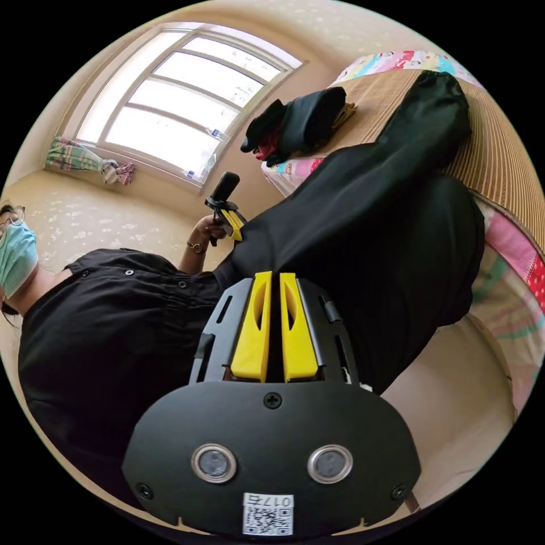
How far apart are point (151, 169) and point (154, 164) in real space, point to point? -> 8.5 cm
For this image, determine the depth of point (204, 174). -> 123.3 cm
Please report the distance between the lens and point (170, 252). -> 83.4 cm
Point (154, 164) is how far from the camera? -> 99.1 cm
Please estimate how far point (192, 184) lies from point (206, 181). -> 14.0 cm
